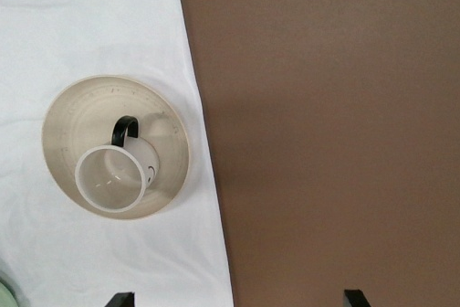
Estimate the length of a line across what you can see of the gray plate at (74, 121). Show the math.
True span ~ 22.1 cm
Edge pixels: (43, 147), (188, 147)
Span in the image = 188 - 43 = 145 px
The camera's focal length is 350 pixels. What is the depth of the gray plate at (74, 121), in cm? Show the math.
Distance = focal length * true span / span in the image = 350 * 22.1 / 145 = 53.3 cm
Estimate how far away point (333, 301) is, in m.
0.641
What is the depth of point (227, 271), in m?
0.620
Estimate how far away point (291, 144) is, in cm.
55.5
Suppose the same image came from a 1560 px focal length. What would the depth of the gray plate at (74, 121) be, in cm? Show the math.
Distance = focal length * true span / span in the image = 1560 * 22.1 / 145 = 237.8 cm
